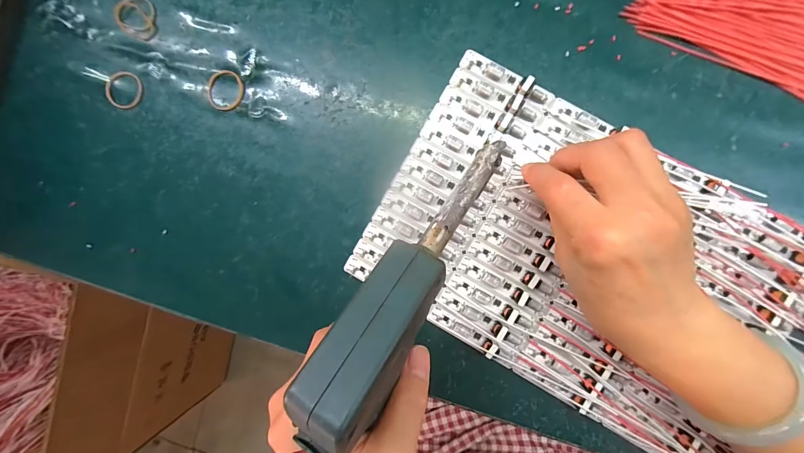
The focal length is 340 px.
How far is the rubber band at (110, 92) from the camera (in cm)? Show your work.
Endpoints: (104, 89), (144, 89)
Physical size ≈ 3.2 cm
Size in the image = 144 − 104 = 40 px
Depth = focal length × physical size ÷ size in the image = 340 × 3.2 ÷ 40 = 27.2 cm
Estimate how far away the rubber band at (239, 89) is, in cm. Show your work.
Endpoints: (226, 69), (226, 111)
Physical size ≈ 3.3 cm
Size in the image = 111 − 69 = 42 px
Depth = focal length × physical size ÷ size in the image = 340 × 3.3 ÷ 42 = 26.7 cm
